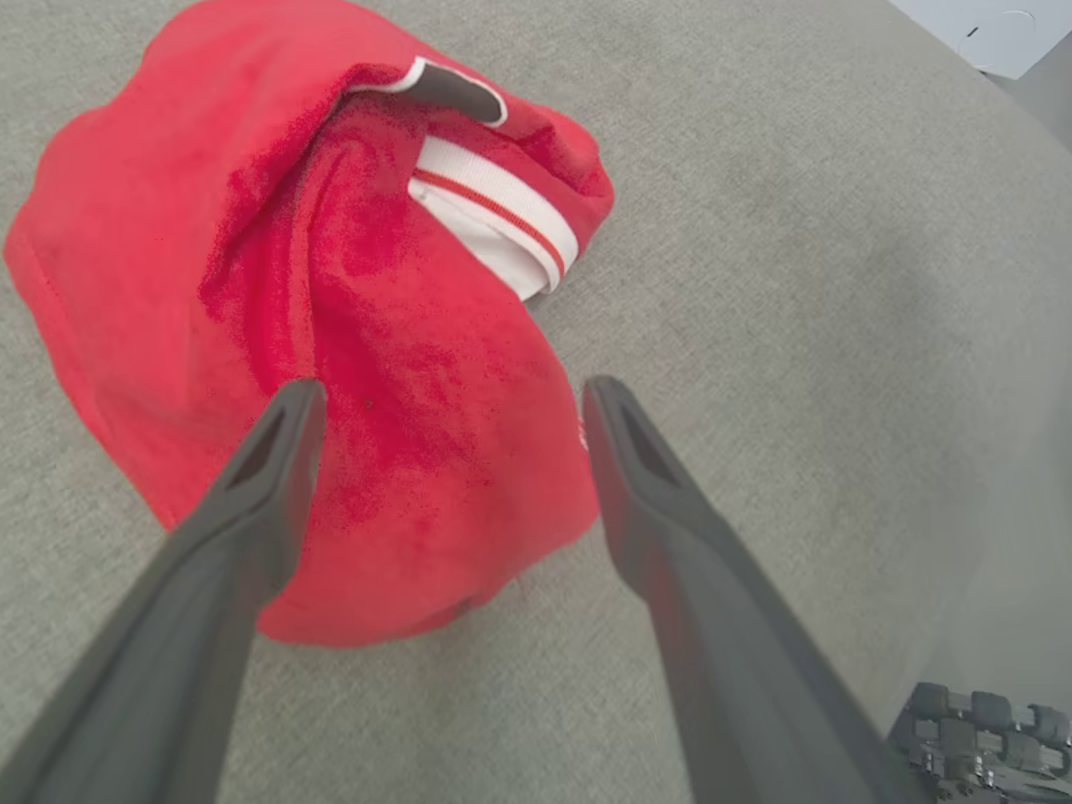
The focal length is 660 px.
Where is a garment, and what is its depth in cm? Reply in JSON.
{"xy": [302, 216], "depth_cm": 14.9}
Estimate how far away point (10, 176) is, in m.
0.23
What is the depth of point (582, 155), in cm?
21.9
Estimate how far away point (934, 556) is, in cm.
25.2
